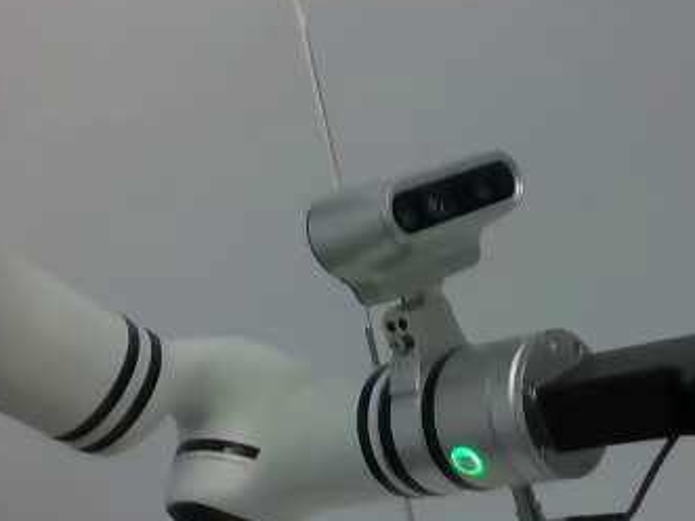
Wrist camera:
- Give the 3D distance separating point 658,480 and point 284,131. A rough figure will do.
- 35 cm
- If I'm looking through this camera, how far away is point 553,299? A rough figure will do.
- 85 cm
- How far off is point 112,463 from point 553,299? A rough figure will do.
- 31 cm
